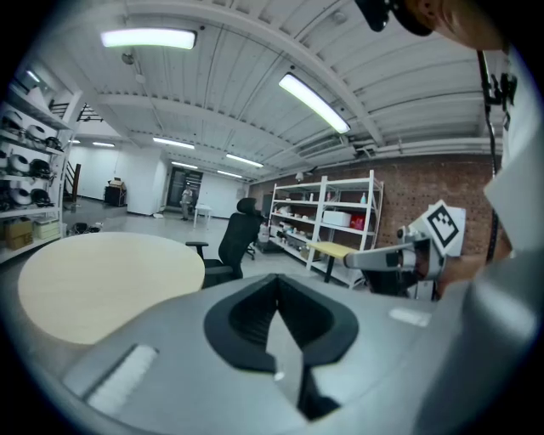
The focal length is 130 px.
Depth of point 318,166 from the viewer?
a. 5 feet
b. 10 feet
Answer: b. 10 feet
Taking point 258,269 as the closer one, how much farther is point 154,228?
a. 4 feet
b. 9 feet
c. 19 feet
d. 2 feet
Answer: d. 2 feet
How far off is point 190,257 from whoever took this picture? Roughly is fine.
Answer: 2 feet.
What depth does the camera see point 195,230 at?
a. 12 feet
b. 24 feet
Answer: a. 12 feet
